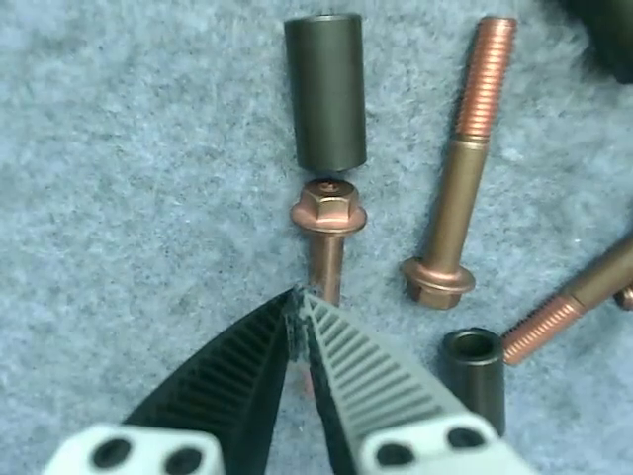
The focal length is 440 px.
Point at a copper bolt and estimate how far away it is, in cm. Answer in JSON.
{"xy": [607, 276], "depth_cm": 12.6}
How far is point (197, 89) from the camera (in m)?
0.117
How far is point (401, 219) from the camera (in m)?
0.129
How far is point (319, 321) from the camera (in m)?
0.113
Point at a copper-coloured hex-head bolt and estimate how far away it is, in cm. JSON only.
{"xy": [438, 281], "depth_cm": 12.1}
